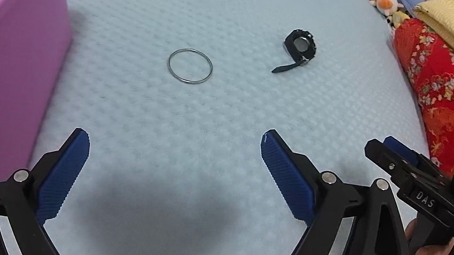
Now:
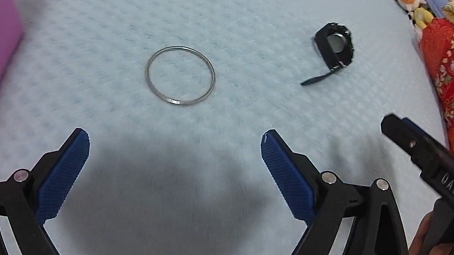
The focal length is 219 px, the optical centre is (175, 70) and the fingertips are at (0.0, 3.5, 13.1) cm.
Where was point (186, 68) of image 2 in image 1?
[194, 62]
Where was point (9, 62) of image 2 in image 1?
[64, 62]
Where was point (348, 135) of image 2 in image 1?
[310, 110]
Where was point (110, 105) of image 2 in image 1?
[146, 84]
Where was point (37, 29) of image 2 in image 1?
[82, 36]
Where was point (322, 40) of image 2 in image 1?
[289, 42]
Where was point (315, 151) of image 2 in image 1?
[286, 128]
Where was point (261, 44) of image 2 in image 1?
[243, 46]
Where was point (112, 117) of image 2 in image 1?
[149, 92]
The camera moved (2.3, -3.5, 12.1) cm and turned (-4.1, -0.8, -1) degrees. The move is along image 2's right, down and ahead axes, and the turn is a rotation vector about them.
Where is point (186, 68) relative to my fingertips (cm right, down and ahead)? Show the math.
Same point in image 1: (194, 62)
Lens distortion: small
Without the rotation = (194, 62) rotated by (4.1, 0.8, 1) degrees = (197, 47)
Shift in y = 47 − 68 = -21 px
Pixels from centre = 47 − 70 = -23 px
Depth = (focal length × move down − pixels from centre × move ahead) ÷ shift = (219 × (-3.5) − (-23) × 12.1) ÷ (-21) = (-766.5 − (-278.3)) ÷ (-21) = -488.2 ÷ (-21) = 23.2 cm
Right of the camera = (x − centre x) × depth ÷ focal length = (186 − 175) × 23.2 ÷ 219 = 1.2 cm
Down from the camera = (y − centre y) × depth ÷ focal length = (68 − 70) × 23.2 ÷ 219 = -0.2 cm
Offset = (right, down, depth) − fingertips = (1.2, -0.2, 23.2) − (0.0, 3.5, 13.1) = (1.2, -3.7, 10.1) cm
Between the fingers? no
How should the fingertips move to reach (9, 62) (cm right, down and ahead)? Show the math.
Same point in image 1: (64, 62)
Lens distortion: too large to triangulate
Depth by eye ≈ 21.1 cm
Right of the camera ≈ -20.3 cm
Down from the camera ≈ -1.0 cm
Offset = (right, down, depth) − fingertips = (-20.3, -1.0, 21.1) − (0.0, 3.5, 13.1) = (-20.3, -4.5, 8.0) cm
Between the fingers? no
